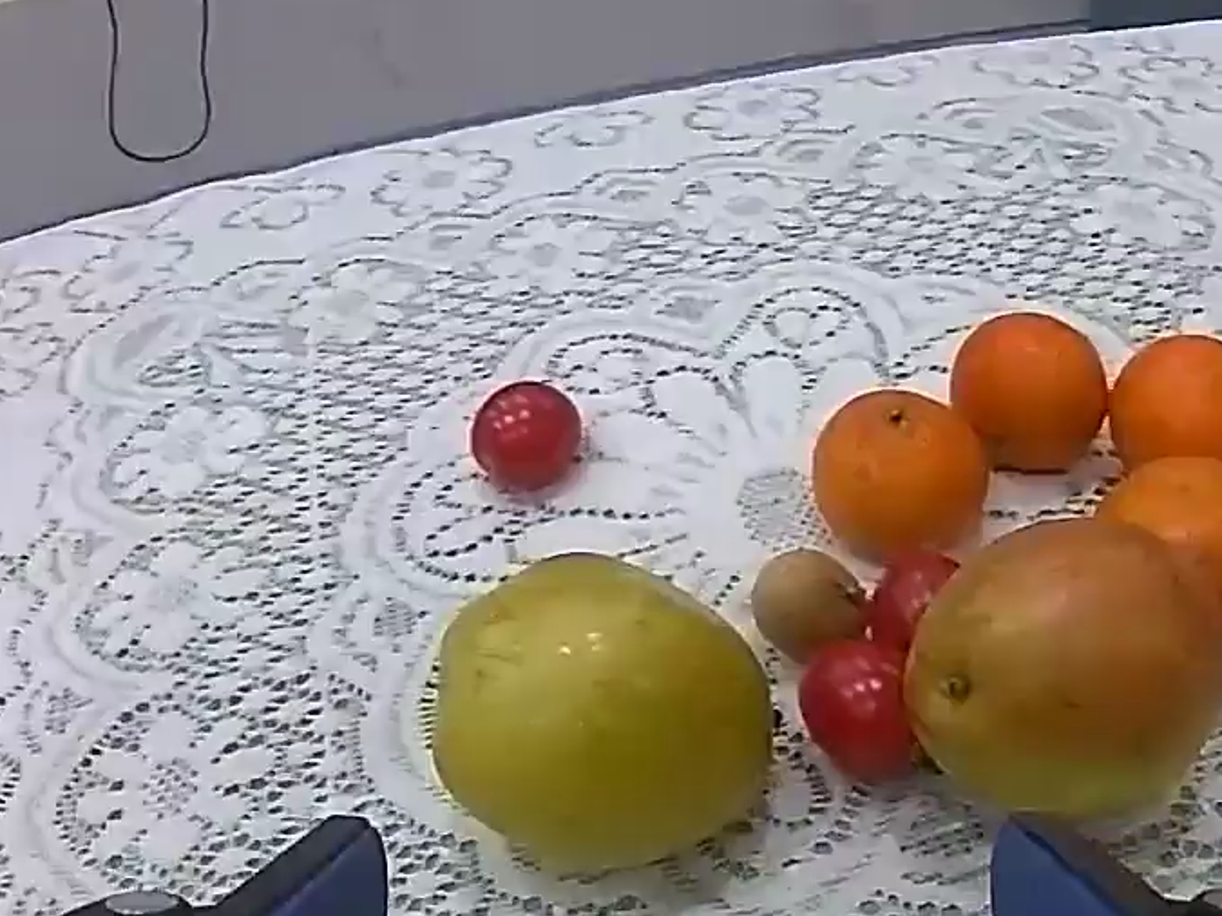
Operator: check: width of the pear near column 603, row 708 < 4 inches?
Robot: Yep.
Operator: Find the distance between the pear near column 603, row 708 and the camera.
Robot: 10.1 inches.
